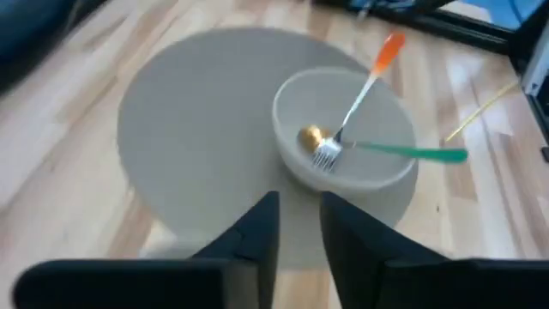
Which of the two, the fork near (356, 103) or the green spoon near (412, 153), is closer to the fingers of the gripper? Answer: I'd say the green spoon.
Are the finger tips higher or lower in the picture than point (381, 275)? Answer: The finger tips are higher in the picture.
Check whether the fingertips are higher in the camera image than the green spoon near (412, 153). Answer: No.
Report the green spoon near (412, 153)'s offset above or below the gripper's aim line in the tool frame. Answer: It's 0.033 m down.
